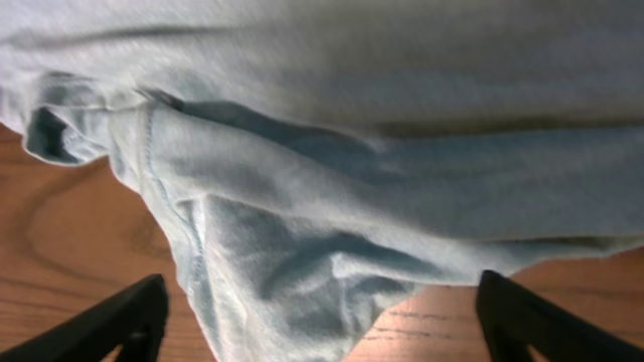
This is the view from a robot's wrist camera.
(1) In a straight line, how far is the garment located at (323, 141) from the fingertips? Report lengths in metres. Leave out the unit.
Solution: 0.066
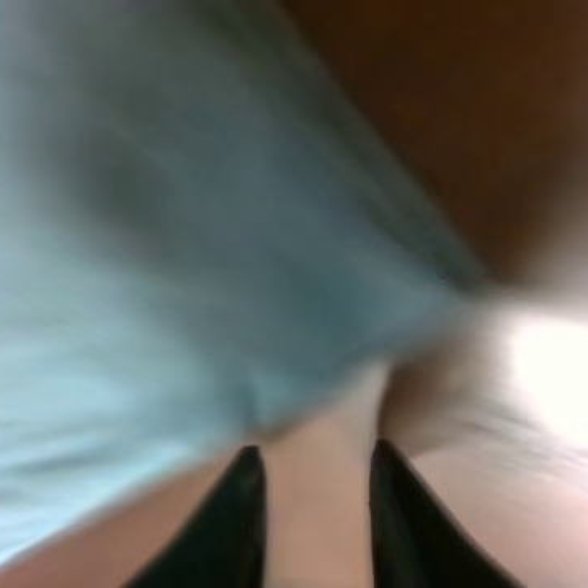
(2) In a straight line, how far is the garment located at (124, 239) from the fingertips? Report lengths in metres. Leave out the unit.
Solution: 0.054
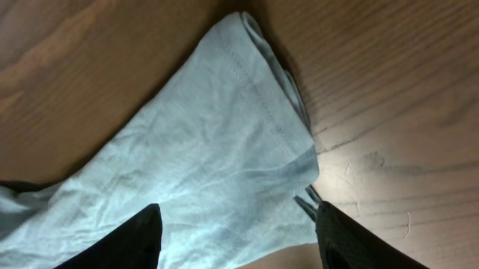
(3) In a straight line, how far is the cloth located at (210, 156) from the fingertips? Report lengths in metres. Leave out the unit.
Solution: 0.112
